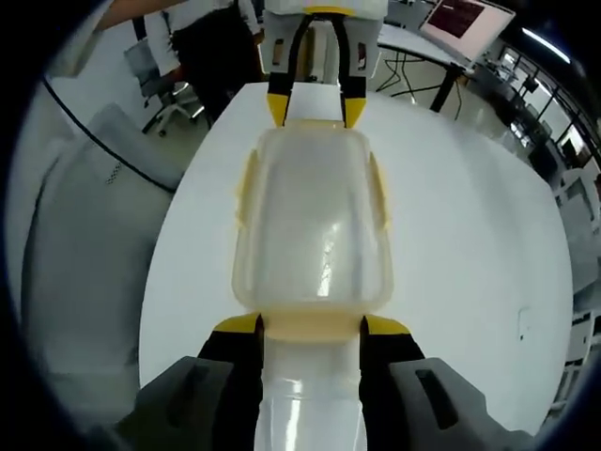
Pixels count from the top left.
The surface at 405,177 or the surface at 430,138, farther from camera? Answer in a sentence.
The surface at 430,138 is further away.
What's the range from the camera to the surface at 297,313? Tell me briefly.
Looks like 11.3 centimeters.
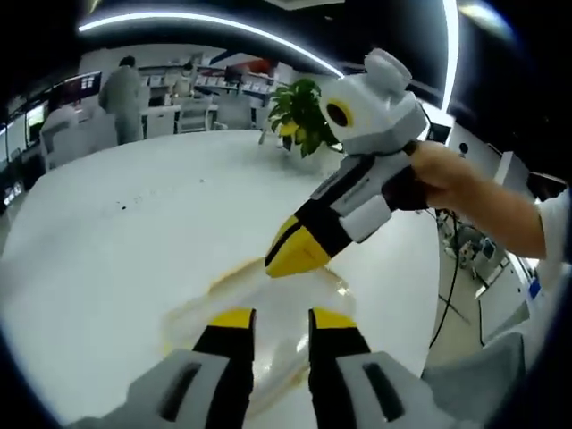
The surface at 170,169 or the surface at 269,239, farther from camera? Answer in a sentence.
The surface at 170,169 is further away.
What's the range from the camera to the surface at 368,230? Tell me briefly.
Looks like 10.7 centimeters.
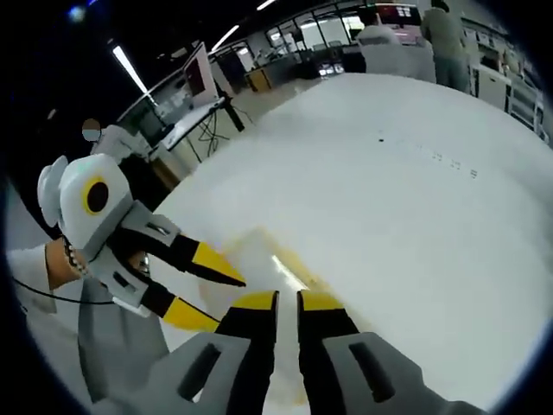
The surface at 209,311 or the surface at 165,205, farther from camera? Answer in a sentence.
The surface at 165,205 is further away.
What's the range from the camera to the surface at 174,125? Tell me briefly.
Looks like 70.2 centimeters.
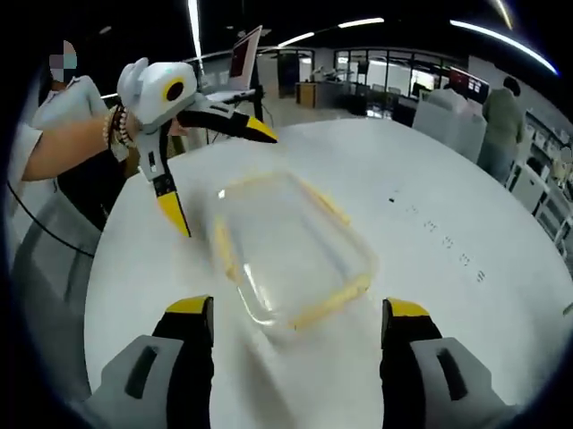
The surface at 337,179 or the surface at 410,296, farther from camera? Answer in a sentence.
The surface at 337,179 is further away.
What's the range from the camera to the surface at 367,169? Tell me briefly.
Looks like 39.5 centimeters.
